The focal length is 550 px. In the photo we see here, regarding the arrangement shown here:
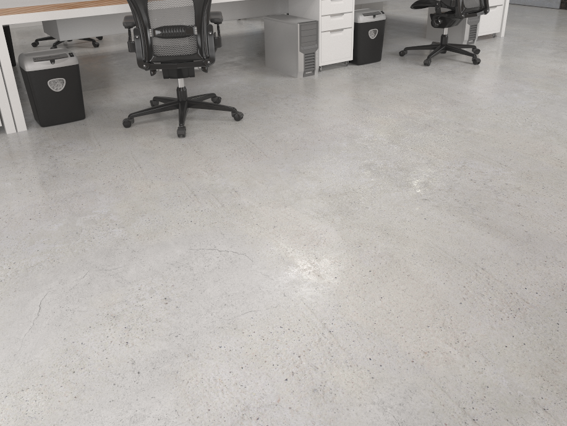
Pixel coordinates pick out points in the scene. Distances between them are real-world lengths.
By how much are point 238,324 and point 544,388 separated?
93 cm

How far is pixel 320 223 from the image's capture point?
242cm

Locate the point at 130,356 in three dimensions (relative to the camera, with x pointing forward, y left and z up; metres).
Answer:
(1.71, 0.47, -0.44)

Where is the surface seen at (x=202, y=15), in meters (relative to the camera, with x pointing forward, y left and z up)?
(3.27, 0.49, 1.19)

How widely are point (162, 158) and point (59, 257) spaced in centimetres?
105

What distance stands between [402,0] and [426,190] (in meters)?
7.35

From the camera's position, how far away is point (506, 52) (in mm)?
5345

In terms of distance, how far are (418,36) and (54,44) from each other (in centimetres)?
404

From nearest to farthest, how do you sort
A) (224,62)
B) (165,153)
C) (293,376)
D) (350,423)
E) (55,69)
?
(350,423)
(293,376)
(165,153)
(55,69)
(224,62)

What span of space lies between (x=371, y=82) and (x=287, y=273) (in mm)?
2810

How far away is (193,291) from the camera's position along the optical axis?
200 centimetres

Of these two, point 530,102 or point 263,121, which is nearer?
point 263,121

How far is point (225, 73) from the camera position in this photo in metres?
4.86

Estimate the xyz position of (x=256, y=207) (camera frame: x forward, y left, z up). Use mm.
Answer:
(2571, 125, 28)

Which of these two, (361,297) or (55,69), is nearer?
(361,297)

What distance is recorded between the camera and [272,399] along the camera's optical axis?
5.09 ft

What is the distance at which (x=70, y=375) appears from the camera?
1.65 metres

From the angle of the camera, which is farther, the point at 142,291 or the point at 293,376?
the point at 142,291

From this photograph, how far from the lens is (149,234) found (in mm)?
2365

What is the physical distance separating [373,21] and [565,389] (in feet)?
13.1

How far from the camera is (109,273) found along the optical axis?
83.2 inches

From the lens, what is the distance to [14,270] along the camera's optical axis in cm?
215

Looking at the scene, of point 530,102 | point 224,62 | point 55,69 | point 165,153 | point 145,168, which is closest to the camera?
point 145,168
